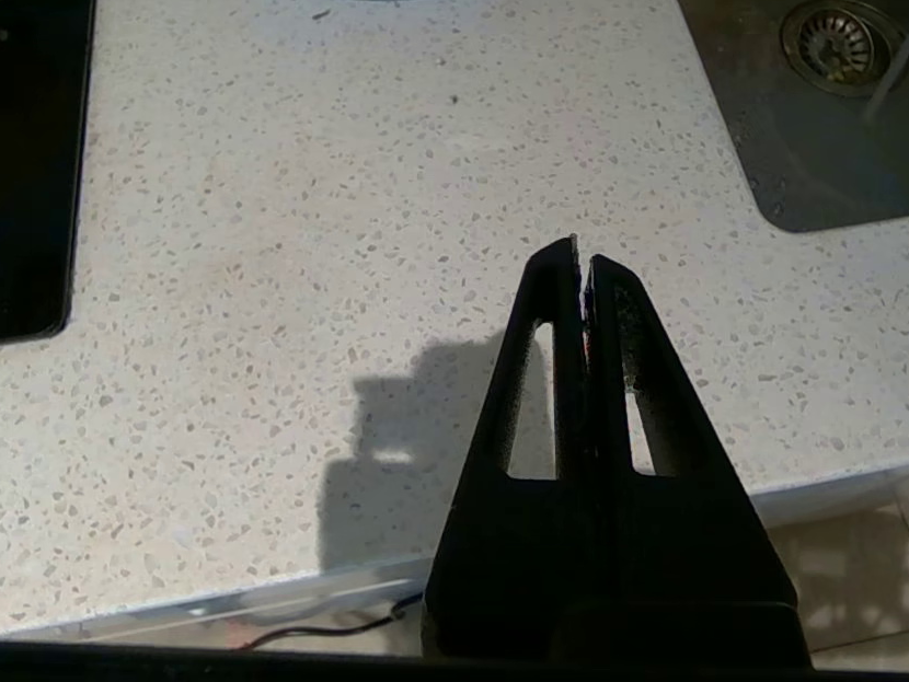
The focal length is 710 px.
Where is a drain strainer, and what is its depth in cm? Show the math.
Pixel: (842, 37)
Edge pixels: (787, 17), (887, 68)
Size in the image = √((887 - 787)² + (68 - 17)²) = 112 px
Physical size ≈ 9.6 cm
Depth = focal length × physical size / size in the image = 710 × 9.6 / 112 = 60.9 cm
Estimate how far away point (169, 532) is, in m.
0.237
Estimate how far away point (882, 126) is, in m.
0.575
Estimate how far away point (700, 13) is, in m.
0.629
